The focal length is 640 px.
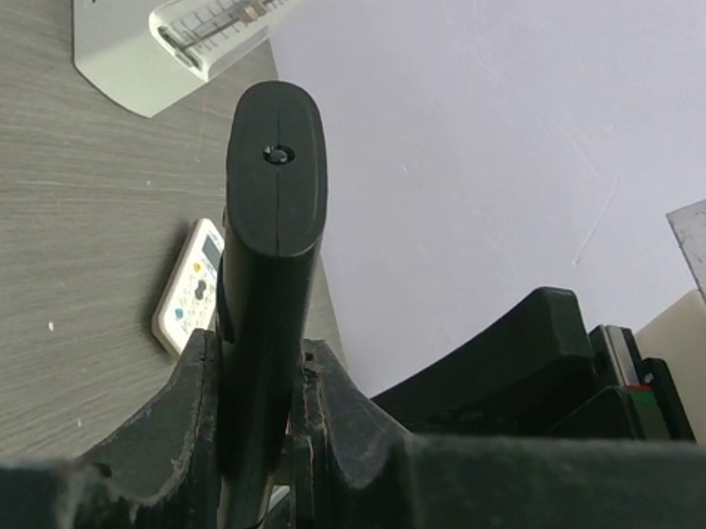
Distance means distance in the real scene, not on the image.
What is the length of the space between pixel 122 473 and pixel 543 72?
831 millimetres

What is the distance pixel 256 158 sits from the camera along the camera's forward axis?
0.304 feet

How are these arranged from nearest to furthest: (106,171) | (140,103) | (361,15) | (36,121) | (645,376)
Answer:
(645,376) < (36,121) < (106,171) < (140,103) < (361,15)

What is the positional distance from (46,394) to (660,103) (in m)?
0.73

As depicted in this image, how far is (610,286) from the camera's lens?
0.81 metres

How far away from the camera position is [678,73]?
0.78 metres

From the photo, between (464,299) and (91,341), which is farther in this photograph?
(464,299)

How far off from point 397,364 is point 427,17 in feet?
1.50

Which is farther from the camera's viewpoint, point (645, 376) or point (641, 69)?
point (641, 69)

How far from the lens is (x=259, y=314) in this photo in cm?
9.4

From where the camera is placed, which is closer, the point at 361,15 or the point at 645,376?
the point at 645,376

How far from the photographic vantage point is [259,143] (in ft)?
0.31

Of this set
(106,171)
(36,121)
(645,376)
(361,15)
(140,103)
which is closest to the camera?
(645,376)

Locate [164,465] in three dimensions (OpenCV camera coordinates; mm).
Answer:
(-22, 23, 72)

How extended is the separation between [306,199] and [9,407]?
31.0 cm

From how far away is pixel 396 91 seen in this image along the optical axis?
86.5cm

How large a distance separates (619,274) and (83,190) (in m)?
0.63

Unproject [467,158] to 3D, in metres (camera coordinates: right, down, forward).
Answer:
(0.143, -0.136, 0.845)

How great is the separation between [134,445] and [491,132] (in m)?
0.81

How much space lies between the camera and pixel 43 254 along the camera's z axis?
380 millimetres

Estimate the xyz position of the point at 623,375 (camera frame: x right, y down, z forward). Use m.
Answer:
(0.072, 0.030, 0.182)

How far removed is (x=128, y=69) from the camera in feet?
1.52

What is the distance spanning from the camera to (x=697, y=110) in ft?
2.54
